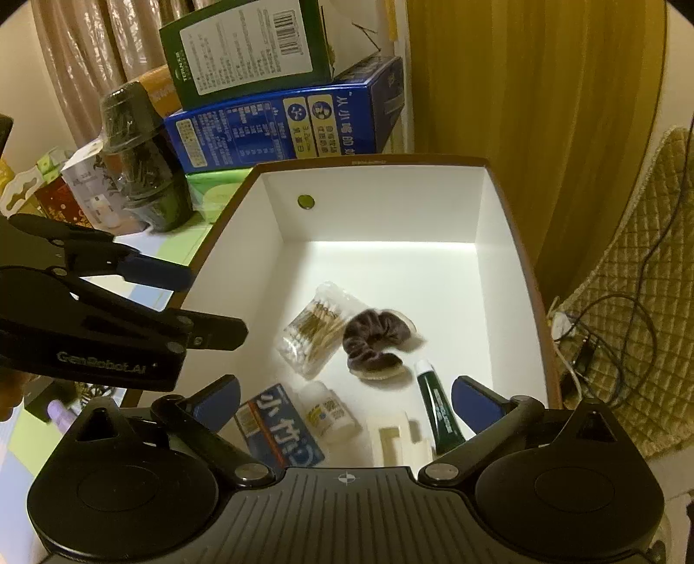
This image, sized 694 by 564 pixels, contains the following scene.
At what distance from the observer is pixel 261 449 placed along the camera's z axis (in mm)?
205

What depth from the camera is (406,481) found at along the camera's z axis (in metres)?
0.05

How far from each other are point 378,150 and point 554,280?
0.60 meters

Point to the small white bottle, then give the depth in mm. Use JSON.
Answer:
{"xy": [330, 416], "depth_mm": 237}

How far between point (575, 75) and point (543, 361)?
50.8 cm

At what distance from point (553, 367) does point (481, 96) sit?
0.45 metres

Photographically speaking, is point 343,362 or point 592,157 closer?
point 343,362

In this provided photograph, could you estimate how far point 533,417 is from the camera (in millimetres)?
74

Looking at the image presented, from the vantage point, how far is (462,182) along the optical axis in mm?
296

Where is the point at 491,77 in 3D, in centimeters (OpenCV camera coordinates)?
(22.3, -34.2, 37.3)

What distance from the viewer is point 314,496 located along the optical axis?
5.0 cm

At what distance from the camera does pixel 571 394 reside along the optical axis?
491 mm

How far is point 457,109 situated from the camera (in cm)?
43.0

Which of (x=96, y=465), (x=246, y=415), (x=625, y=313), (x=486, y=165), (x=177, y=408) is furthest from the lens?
(x=625, y=313)

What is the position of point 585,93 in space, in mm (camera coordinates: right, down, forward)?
(400, -347, 343)

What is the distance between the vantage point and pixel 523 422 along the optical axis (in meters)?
0.07

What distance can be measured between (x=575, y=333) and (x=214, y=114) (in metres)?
0.74

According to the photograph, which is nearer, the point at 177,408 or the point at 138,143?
the point at 177,408
